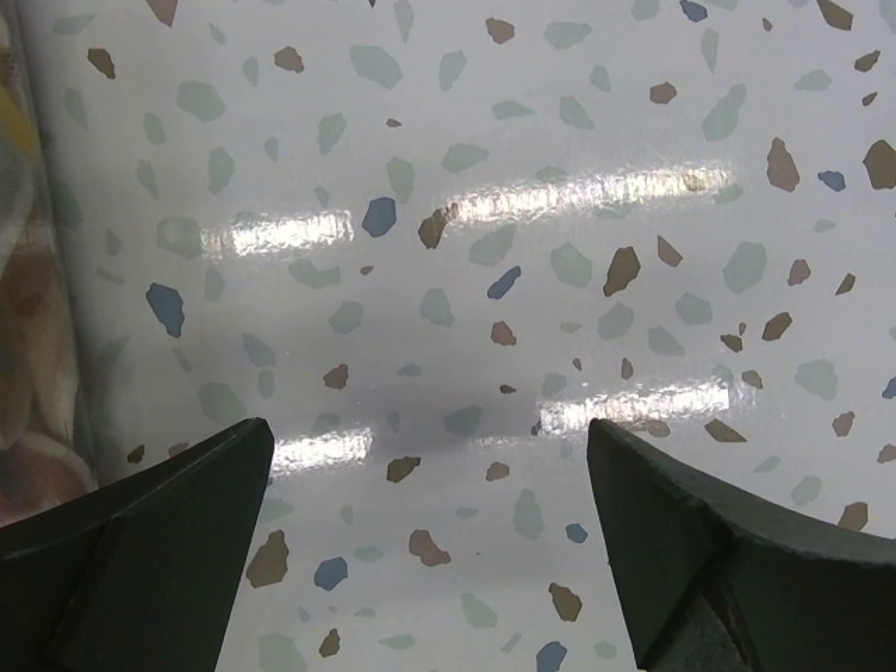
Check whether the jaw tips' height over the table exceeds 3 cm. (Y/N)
Y

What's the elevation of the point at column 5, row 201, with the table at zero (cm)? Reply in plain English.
Its height is 3.5 cm.

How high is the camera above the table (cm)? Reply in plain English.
It's 21.2 cm up.

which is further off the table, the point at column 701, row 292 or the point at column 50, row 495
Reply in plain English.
The point at column 50, row 495 is higher.

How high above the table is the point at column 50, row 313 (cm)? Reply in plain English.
It's 2.4 cm up.

